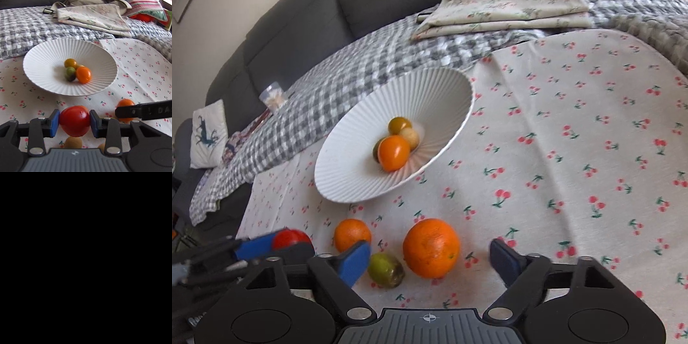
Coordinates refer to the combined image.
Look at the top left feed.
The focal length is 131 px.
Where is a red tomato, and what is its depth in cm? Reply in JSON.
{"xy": [75, 121], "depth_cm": 12.9}
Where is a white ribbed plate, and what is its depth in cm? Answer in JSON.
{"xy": [45, 55], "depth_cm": 32.7}
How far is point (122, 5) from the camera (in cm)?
56.5
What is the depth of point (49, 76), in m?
0.290
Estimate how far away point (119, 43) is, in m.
0.443
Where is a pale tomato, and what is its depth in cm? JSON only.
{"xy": [73, 142], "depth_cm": 17.7}
